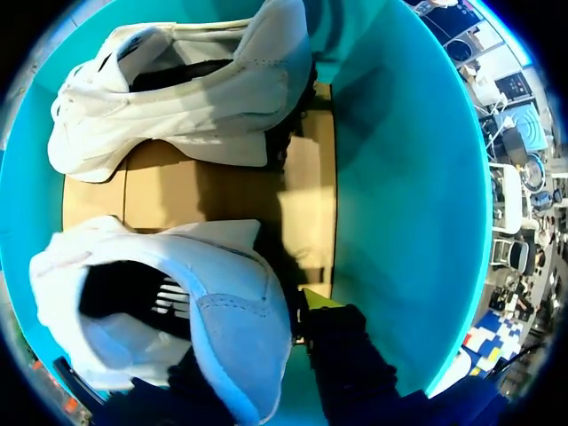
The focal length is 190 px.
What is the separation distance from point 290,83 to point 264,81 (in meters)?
0.016

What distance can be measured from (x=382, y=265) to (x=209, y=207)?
0.458 ft

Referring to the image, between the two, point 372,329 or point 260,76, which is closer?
point 260,76

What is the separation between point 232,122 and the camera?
95mm

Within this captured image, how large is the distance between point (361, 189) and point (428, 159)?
0.064 m

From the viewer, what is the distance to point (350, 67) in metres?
0.121

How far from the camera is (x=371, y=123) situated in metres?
0.109

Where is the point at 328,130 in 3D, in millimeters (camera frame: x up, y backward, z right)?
(86, -166, 45)

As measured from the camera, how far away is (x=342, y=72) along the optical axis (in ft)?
0.443

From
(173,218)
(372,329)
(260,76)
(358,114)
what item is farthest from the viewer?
(173,218)

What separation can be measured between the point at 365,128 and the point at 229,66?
10.2 cm

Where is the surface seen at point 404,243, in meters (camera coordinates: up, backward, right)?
(-0.014, -0.084, 0.064)

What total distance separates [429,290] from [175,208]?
0.189 m

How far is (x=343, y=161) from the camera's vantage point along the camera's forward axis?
15.6cm

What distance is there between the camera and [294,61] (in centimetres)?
6.4

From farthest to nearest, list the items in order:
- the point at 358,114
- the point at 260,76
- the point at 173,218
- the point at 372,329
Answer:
the point at 173,218
the point at 358,114
the point at 372,329
the point at 260,76

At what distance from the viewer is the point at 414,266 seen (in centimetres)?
7.5

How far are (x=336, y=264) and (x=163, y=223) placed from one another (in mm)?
163

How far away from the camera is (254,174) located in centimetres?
15.8

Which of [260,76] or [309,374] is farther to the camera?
[309,374]

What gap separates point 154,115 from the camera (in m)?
0.072

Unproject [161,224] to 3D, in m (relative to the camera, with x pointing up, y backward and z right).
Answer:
(-0.007, -0.146, -0.111)

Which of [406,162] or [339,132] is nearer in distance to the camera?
[406,162]
